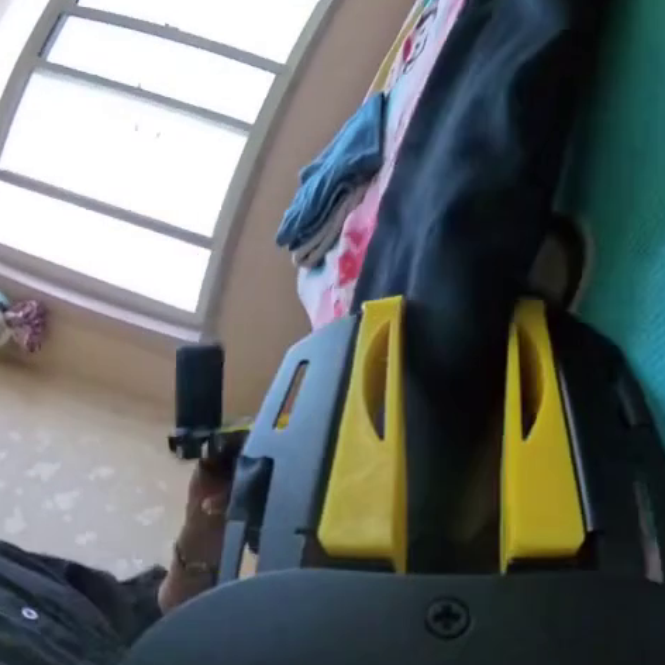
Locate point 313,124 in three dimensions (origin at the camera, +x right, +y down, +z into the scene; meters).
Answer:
(-0.139, -1.016, 1.839)

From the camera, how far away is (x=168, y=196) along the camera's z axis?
6.660 ft

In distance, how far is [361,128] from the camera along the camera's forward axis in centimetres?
84.1

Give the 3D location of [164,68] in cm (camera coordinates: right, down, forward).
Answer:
(-102.6, -140.2, 188.0)

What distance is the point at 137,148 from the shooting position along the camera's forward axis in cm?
196.9

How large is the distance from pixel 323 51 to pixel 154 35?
3.346ft

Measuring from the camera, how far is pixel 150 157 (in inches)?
78.07

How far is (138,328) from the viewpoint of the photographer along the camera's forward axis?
1941 millimetres

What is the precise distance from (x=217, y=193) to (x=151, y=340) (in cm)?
81.0

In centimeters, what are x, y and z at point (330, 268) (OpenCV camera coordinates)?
(-0.7, -12.7, 79.4)

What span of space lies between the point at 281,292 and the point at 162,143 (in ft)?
3.453

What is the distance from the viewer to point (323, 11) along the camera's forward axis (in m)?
1.703

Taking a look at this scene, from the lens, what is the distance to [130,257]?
6.808 feet

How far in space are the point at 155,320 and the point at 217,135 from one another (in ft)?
3.295

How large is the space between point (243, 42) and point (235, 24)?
0.442ft

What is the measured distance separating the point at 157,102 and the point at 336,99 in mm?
990

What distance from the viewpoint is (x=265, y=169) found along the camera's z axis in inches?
75.10

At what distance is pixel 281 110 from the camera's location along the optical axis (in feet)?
6.004
